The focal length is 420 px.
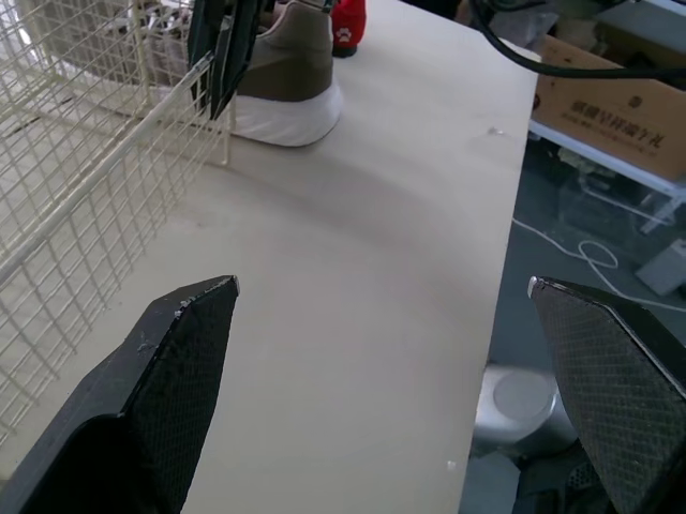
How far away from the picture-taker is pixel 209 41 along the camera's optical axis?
22.8cm

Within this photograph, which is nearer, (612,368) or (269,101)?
(612,368)

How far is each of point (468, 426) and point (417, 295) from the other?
0.304ft

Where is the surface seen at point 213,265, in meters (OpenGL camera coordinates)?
(-0.087, -0.005, -0.279)

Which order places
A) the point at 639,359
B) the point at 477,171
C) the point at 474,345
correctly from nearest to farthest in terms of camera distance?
the point at 639,359
the point at 474,345
the point at 477,171

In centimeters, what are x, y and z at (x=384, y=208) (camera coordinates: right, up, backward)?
(3.1, 4.1, -34.9)

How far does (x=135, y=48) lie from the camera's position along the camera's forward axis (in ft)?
0.958

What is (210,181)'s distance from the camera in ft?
1.066

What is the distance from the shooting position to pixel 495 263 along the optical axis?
338 mm

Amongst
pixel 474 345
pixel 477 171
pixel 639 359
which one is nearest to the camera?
pixel 639 359

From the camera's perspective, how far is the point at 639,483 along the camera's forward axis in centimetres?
6.5

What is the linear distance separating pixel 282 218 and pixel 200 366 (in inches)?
9.71

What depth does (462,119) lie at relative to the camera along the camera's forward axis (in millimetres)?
465

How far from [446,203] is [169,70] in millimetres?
243

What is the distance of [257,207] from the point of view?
319 mm

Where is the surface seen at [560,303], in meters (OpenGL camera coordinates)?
(0.046, -0.010, -0.090)

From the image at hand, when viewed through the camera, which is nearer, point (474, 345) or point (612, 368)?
point (612, 368)

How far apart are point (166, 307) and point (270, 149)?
30.8 cm

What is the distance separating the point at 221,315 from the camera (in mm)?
89

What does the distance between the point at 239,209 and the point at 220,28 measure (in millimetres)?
125

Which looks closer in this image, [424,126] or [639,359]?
[639,359]

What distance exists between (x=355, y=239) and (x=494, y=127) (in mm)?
253

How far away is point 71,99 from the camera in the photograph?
1.082 ft
